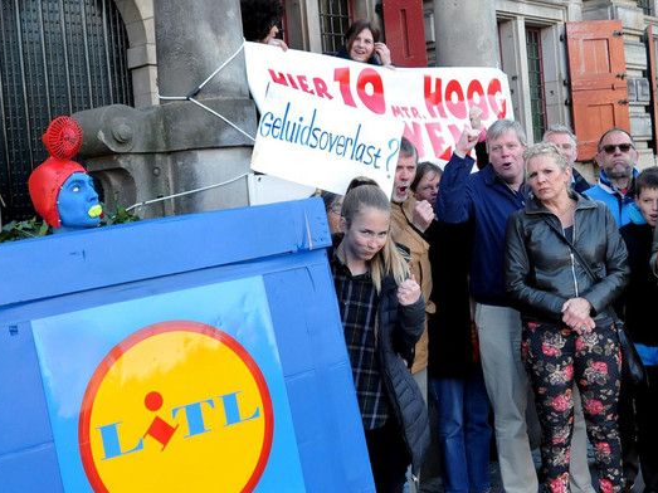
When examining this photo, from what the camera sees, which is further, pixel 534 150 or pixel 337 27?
pixel 337 27

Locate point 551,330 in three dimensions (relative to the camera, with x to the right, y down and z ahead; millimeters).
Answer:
(952, 358, 4003)

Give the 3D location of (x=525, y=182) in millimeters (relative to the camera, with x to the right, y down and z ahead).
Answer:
(941, -305, 4492)

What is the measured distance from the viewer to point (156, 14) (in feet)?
14.3

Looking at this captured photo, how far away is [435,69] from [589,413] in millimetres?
2706

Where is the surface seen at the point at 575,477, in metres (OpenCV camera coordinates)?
(1.15, 1.08, 4.38)

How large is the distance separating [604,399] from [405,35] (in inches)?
298

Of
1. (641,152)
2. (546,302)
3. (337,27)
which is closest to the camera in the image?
(546,302)

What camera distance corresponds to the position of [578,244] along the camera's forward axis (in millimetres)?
4024

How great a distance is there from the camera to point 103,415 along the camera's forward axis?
1997mm

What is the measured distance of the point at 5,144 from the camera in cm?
832

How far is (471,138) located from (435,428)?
174 cm

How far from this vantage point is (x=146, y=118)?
405 cm

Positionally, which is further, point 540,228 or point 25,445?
point 540,228

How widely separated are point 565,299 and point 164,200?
177 centimetres

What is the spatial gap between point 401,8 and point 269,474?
936 cm

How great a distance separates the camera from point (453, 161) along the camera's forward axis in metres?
4.17

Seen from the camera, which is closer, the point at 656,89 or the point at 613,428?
the point at 613,428

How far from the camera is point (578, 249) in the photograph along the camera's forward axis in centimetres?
402

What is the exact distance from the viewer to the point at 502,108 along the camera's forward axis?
6409 millimetres

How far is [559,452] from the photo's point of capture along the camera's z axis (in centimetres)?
410

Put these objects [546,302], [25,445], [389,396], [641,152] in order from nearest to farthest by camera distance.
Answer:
[25,445]
[389,396]
[546,302]
[641,152]

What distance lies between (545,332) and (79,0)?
6.63 metres
